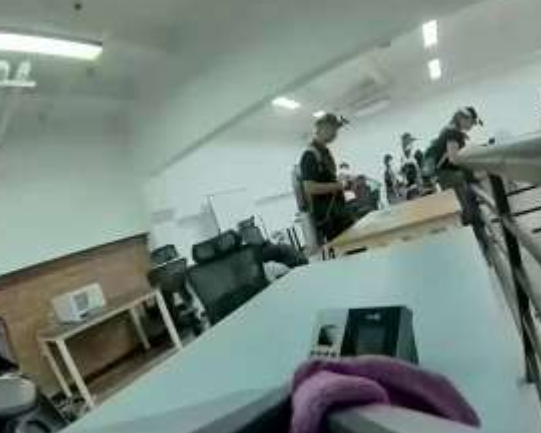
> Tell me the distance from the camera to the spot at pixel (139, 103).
It's about 13 feet away.
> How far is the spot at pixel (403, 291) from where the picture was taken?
Maybe 2 feet.
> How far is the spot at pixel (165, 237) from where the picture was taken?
Roughly 14 feet.
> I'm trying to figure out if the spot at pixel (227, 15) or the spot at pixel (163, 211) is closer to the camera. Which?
Looks like the spot at pixel (227, 15).
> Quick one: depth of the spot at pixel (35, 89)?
Estimated at 10 feet.
